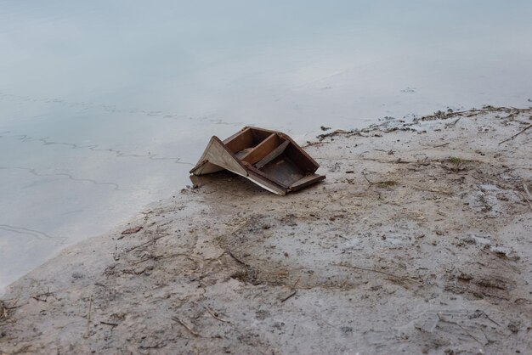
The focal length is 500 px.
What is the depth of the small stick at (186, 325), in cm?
346.5
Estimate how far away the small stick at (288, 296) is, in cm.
372.1
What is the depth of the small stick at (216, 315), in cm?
357.4
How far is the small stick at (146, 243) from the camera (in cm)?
471.1
